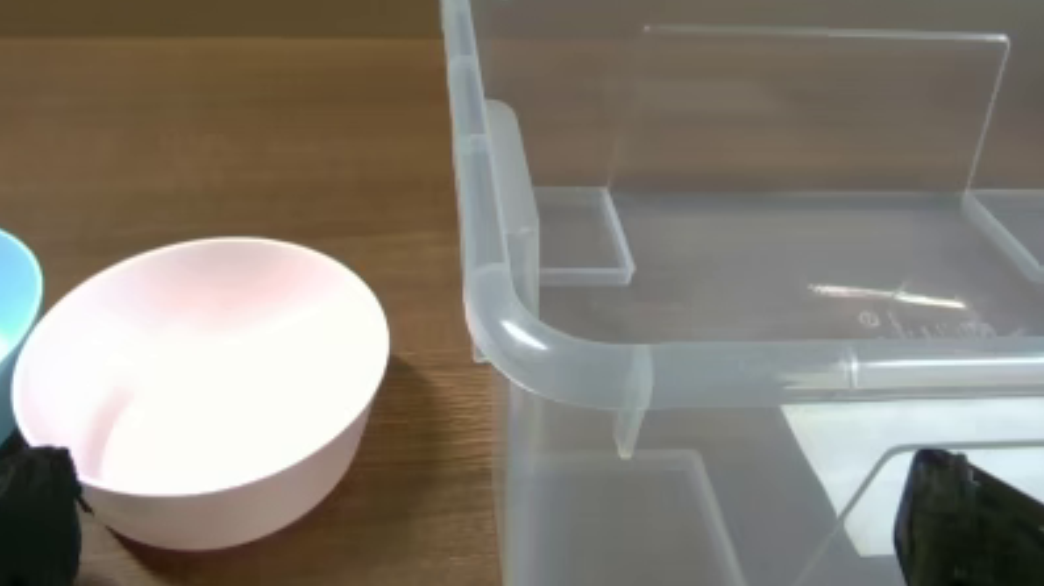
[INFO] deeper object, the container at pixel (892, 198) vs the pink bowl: the container
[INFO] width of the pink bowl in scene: 11.3 cm
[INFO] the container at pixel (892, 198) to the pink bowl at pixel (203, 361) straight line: 36.0 cm
